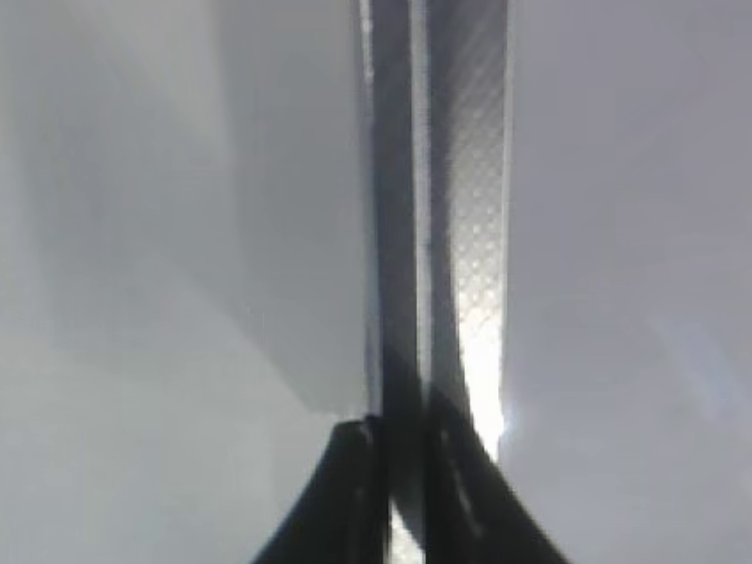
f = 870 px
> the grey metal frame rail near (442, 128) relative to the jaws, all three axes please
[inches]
The end effector reaches the grey metal frame rail near (442, 128) with its fingertips after moving 0 inches to the right, 2 inches up and 0 inches forward.
